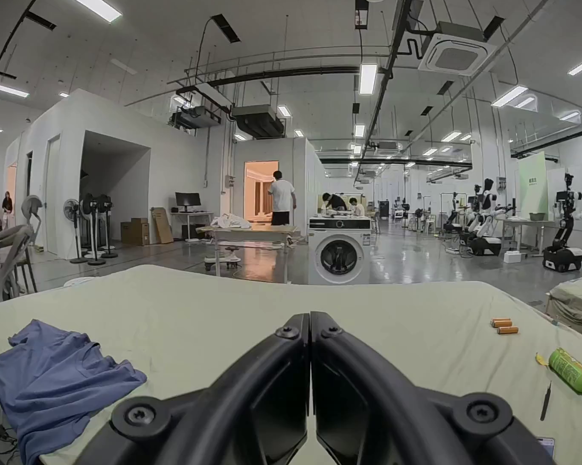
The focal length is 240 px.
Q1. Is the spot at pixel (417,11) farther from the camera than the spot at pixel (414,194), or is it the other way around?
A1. Probably the spot at pixel (414,194).

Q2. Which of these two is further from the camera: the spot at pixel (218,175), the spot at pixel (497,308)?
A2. The spot at pixel (218,175) is more distant.

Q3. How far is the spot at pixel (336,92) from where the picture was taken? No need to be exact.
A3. That's 7.9 m.

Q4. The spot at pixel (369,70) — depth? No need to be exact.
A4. Estimated at 3.5 m.

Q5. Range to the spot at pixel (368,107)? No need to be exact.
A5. Estimated at 8.2 m.

